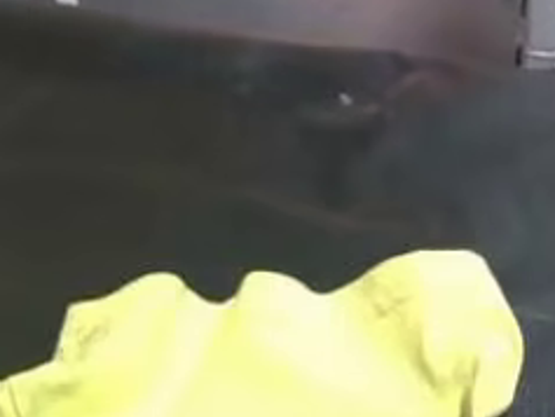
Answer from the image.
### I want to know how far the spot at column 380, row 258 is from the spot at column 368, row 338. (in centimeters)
4.4 centimeters

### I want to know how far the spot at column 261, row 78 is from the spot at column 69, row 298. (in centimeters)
17.0 centimeters

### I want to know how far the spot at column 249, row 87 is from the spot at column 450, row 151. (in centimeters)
12.6 centimeters

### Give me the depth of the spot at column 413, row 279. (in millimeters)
279 millimeters

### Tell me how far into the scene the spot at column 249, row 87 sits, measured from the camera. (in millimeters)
434 millimeters

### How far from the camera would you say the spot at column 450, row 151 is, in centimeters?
35.8 centimeters

